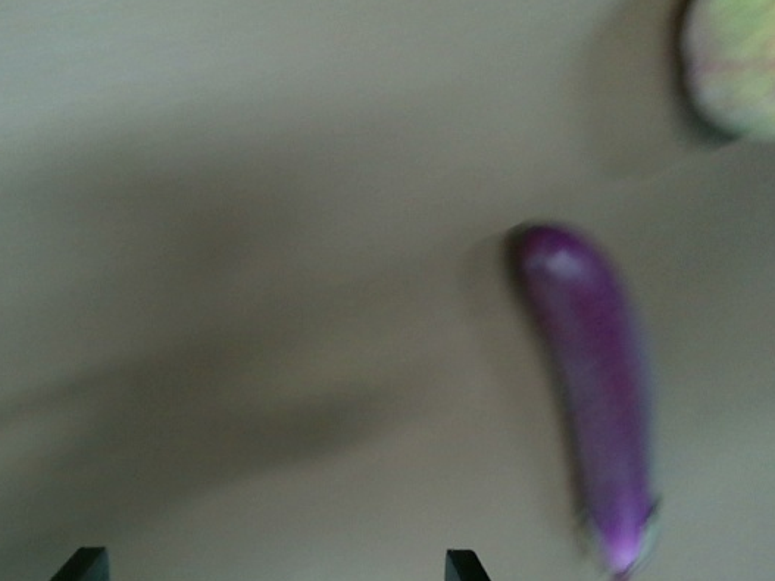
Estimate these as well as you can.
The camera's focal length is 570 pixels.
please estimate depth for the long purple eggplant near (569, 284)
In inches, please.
9.4
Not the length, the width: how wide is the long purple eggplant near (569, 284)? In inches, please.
1.5
